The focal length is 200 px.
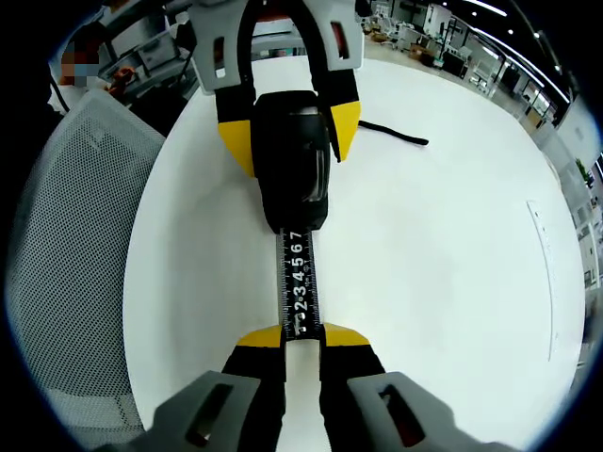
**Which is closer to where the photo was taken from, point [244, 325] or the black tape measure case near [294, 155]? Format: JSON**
{"estimate": "black tape measure case near [294, 155]"}

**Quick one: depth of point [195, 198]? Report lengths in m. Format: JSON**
{"estimate_m": 0.168}

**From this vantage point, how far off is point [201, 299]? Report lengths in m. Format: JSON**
{"estimate_m": 0.132}

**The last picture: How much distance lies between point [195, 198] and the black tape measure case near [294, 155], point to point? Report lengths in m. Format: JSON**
{"estimate_m": 0.119}

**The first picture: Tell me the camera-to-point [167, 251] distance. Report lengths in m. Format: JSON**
{"estimate_m": 0.147}

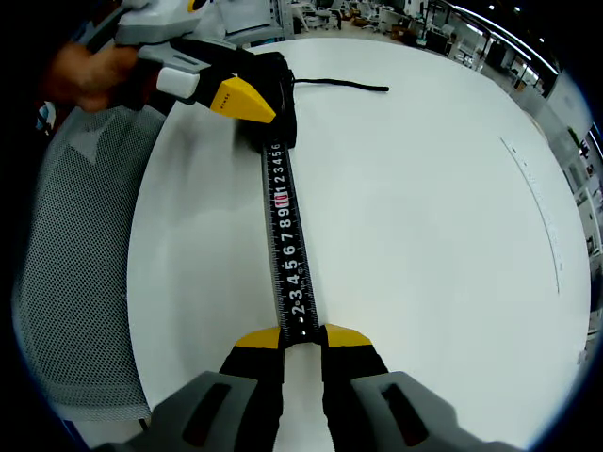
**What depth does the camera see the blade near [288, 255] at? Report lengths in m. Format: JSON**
{"estimate_m": 0.128}

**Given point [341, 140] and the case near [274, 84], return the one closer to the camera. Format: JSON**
{"estimate": "case near [274, 84]"}

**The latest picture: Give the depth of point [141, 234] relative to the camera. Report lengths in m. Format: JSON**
{"estimate_m": 0.159}

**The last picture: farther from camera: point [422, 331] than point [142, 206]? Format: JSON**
{"estimate": false}

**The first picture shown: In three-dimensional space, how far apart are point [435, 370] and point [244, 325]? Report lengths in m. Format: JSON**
{"estimate_m": 0.155}

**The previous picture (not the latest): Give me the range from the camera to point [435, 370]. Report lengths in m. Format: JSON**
{"estimate_m": 0.104}

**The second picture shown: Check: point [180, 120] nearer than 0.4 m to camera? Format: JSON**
{"estimate": true}

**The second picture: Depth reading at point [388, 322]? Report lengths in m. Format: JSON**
{"estimate_m": 0.123}

